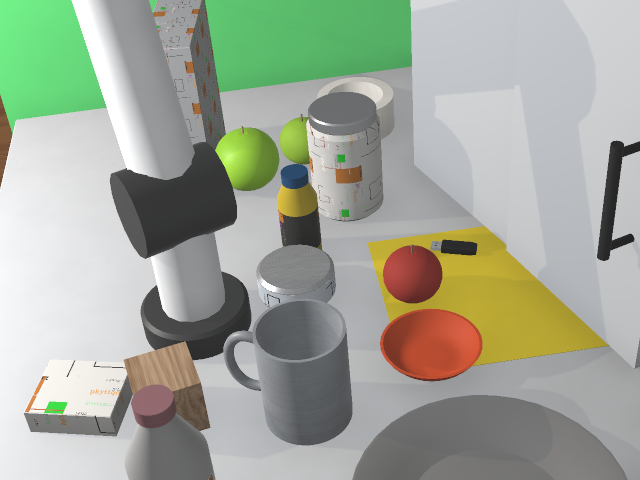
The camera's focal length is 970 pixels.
[INFO] 3D dist the can @ column 296, row 275 to the bottle @ column 298, row 208: 77 mm
[INFO] 3D dist the spot at pixel column 446, row 208 to the USB stick @ column 455, row 247: 92 mm
[INFO] 3D dist the spot at pixel column 623, row 329 to the bowl @ column 431, row 344: 186 mm
[INFO] 3D dist the spot at pixel column 450, row 192 to the spot at pixel column 591, row 385: 344 mm
[INFO] 3D dist the spot at pixel column 136, row 139 to the spot at pixel column 79, row 125: 557 mm
